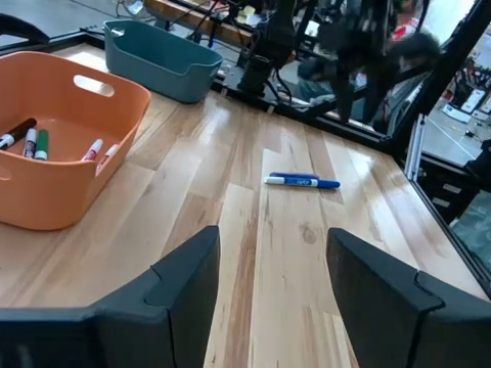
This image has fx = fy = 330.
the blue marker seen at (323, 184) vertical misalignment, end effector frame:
down: 4.5 in
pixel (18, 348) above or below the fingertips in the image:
below
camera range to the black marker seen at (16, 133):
13.6 in
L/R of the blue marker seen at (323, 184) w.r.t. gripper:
right
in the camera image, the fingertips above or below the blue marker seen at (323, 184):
below
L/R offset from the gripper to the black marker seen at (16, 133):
left: 10.1 in
